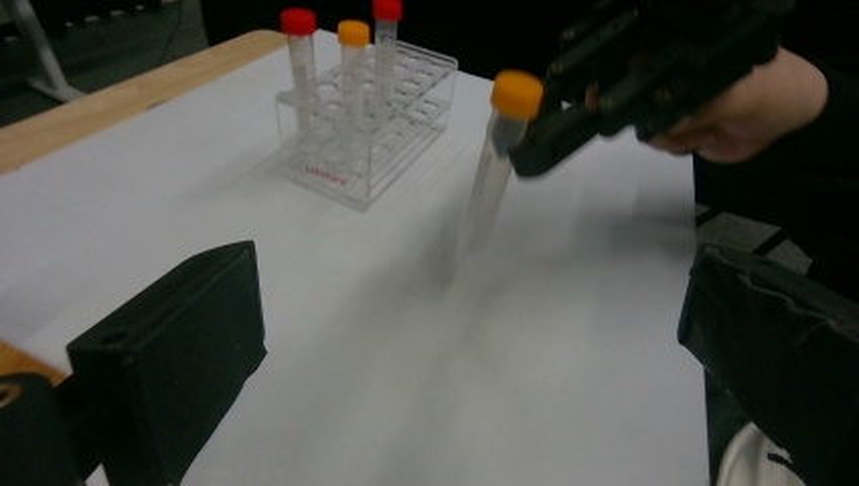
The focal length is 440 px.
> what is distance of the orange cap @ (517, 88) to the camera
18.2 cm
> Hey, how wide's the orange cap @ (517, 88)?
2.0 cm
